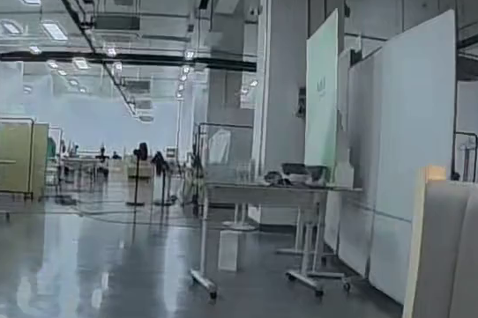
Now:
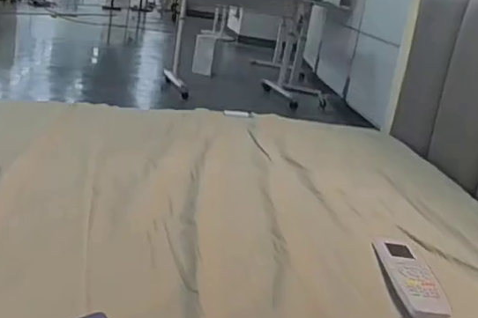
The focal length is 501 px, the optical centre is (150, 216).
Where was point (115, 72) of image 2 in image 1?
[141, 273]
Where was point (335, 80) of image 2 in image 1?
[356, 260]
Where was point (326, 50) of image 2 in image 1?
[345, 232]
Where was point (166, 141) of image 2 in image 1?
out of view
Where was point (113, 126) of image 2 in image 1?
out of view
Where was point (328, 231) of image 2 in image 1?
out of view
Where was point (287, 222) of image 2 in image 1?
out of view
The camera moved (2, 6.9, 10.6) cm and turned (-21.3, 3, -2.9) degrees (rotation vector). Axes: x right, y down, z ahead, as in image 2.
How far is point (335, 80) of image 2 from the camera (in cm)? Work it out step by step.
Match in image 1: (356, 260)
Lens distortion: too large to triangulate
Estimated depth ~ 356.9 cm
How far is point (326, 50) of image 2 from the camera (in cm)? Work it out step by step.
Match in image 1: (345, 232)
Lens distortion: too large to triangulate
Estimated depth ~ 375.5 cm
